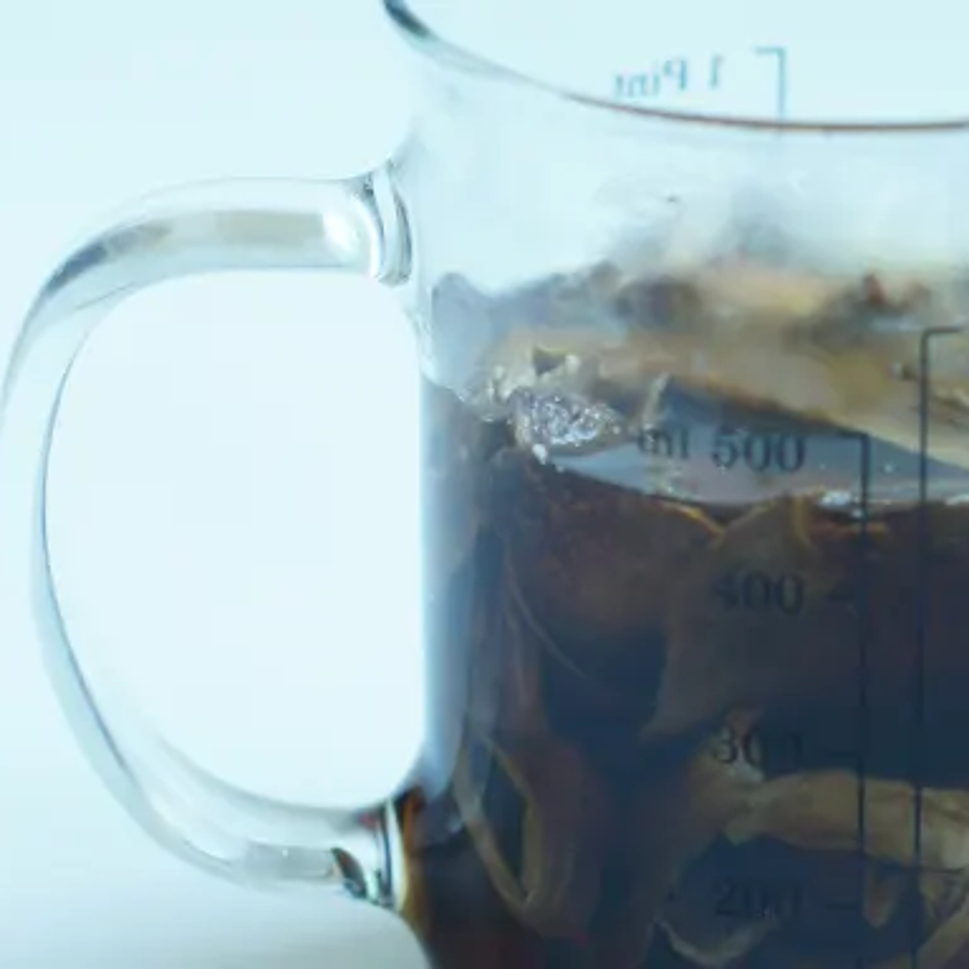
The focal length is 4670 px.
- What's the depth to the jug handle at (x=23, y=541), in millimetres? No need to be exact.
- That's 513 mm.
- From the camera, how far is the surface at (x=957, y=516), in millimetres? No need to be exact.
- Somewhere near 469 mm.
- What's the camera's distance to the surface at (x=642, y=430), in millimetres? No need to be exact.
- Roughly 480 mm from the viewpoint.
